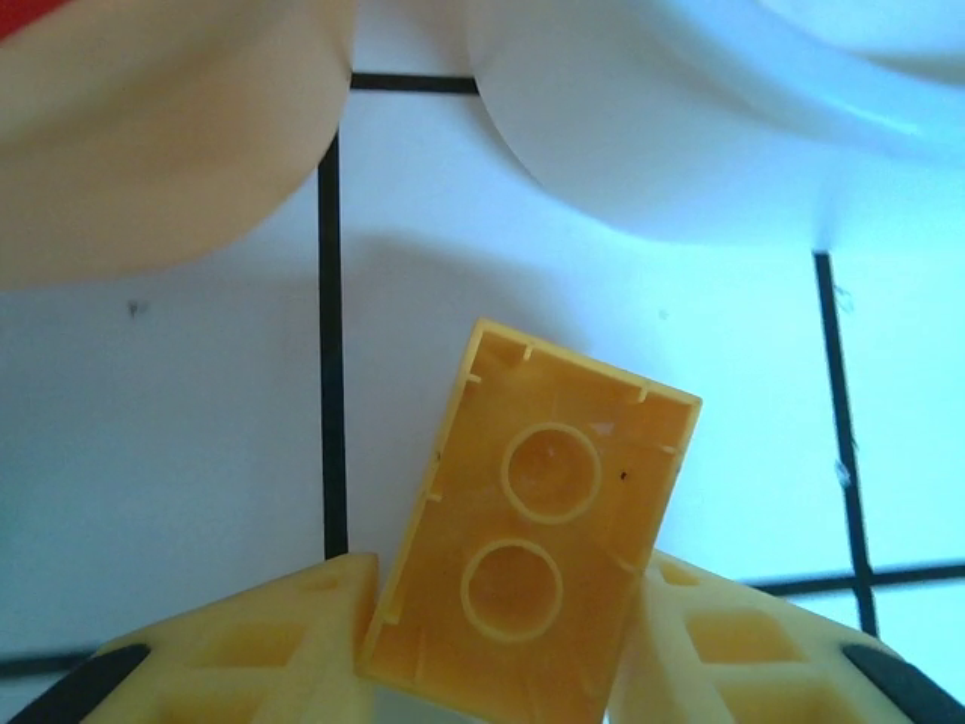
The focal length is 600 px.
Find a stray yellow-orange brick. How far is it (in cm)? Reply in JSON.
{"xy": [504, 610], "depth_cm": 8.2}
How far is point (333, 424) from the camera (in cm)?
10.3
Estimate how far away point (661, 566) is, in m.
0.084
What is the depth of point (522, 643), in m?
0.081
